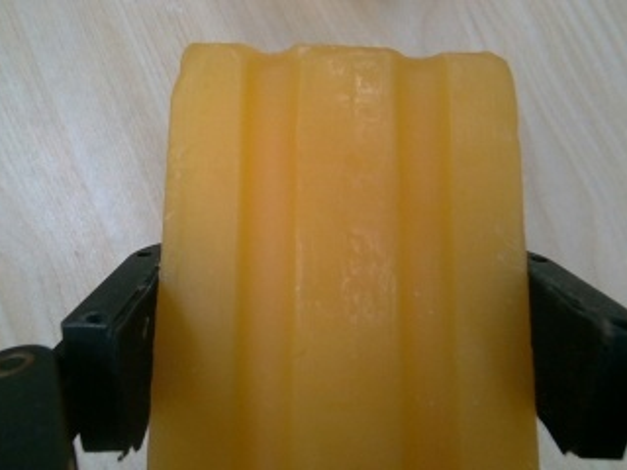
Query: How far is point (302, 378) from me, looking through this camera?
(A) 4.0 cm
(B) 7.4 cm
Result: (B)
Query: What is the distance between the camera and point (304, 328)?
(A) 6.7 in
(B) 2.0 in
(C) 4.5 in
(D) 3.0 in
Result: (D)
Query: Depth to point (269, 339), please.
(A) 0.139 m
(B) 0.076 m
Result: (B)
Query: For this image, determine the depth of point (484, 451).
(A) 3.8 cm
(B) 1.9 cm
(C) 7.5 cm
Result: (C)
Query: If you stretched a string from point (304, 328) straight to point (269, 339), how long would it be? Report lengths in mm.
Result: 7 mm
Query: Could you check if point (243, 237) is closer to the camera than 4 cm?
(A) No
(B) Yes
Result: (A)
